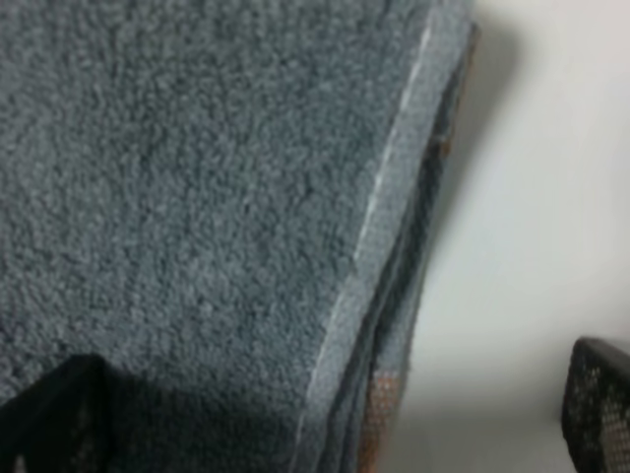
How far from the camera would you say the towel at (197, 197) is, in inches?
approximately 3.9 inches
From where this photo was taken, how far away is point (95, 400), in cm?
approximately 11.5 centimetres
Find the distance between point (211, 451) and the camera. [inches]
approximately 4.5 inches
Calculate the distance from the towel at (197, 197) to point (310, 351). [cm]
approximately 3.3 centimetres
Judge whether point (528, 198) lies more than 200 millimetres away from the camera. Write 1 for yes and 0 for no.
0
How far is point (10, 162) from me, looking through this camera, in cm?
approximately 9.9 centimetres
